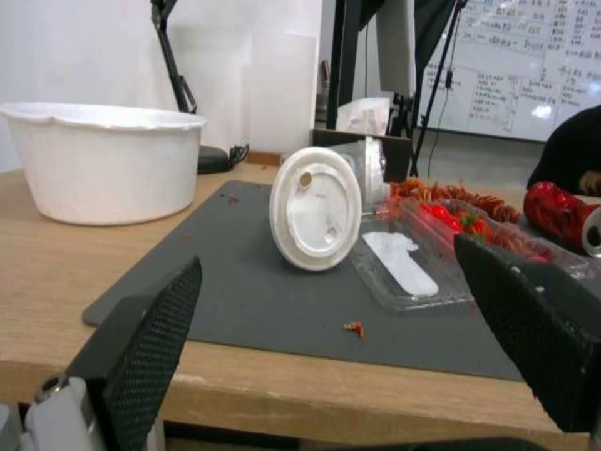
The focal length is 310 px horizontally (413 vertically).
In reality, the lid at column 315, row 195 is 3.4 inches wide.
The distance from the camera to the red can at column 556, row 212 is 17.6 inches.
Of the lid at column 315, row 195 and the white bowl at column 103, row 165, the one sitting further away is the white bowl.
